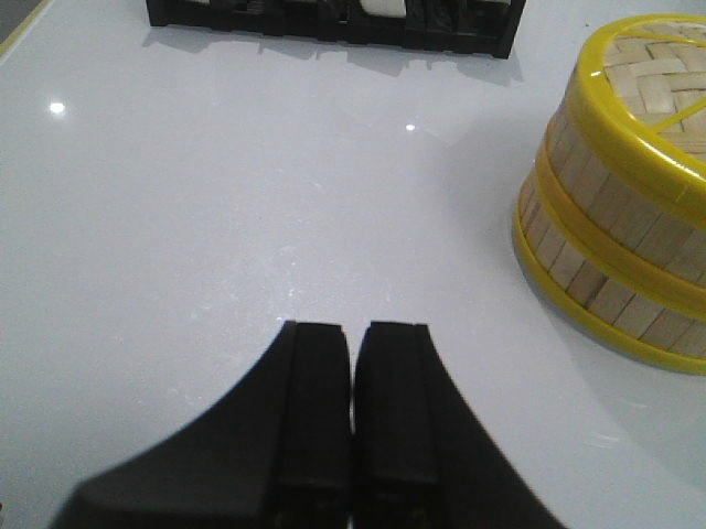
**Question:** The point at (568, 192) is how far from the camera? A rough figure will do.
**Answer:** Roughly 35 cm from the viewpoint.

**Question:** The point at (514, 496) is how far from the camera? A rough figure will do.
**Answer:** Roughly 7 cm from the viewpoint.

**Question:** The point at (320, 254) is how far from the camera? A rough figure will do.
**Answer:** Roughly 41 cm from the viewpoint.

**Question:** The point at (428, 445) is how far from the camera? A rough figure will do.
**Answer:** Roughly 8 cm from the viewpoint.

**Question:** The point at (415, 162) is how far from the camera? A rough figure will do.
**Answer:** Roughly 49 cm from the viewpoint.

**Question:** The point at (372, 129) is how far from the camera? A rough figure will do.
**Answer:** Roughly 51 cm from the viewpoint.

